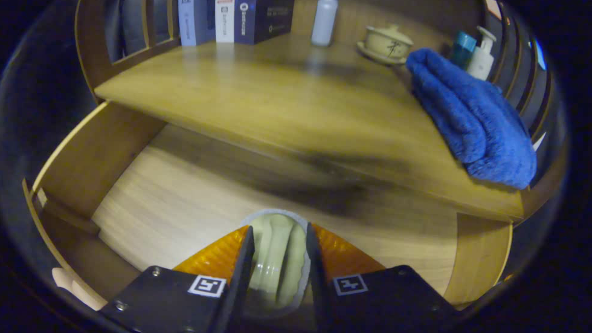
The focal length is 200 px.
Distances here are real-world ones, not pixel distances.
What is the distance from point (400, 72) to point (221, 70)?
249mm

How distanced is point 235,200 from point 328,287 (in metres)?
0.156

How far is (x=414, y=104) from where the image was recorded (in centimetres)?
17.1

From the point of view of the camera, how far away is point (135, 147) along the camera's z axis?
0.206 meters

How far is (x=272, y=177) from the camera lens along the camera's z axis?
0.228 meters

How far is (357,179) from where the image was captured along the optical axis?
10.9 cm

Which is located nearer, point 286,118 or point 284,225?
point 286,118

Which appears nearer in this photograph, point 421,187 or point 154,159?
point 421,187

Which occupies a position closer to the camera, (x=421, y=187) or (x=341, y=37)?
(x=421, y=187)

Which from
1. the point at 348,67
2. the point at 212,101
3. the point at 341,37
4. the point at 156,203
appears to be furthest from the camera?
the point at 341,37

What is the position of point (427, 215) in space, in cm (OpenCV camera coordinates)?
(17.8, 7.9, 21.7)

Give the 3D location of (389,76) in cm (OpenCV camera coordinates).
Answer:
(12.6, -13.3, 21.4)

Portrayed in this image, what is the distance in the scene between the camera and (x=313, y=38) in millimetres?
249

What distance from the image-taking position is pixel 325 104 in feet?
0.472

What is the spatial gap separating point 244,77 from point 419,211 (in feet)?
0.897

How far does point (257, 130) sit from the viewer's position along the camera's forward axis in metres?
0.116

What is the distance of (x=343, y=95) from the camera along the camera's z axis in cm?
15.8

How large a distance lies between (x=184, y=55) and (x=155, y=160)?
0.166 m

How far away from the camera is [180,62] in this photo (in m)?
0.174

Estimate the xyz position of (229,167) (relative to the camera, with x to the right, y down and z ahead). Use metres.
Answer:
(-0.081, 0.002, 0.230)

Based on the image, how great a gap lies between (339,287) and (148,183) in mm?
242

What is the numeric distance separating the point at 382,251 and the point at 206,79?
0.866ft

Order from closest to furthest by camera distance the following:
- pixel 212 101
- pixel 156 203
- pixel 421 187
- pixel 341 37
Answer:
1. pixel 421 187
2. pixel 212 101
3. pixel 156 203
4. pixel 341 37
